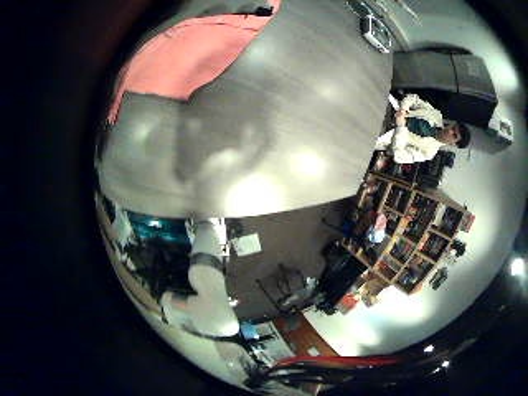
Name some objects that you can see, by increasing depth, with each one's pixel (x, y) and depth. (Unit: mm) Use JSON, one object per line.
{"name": "white box", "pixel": [248, 245], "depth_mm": 1114}
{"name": "black chair", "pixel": [342, 271], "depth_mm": 1972}

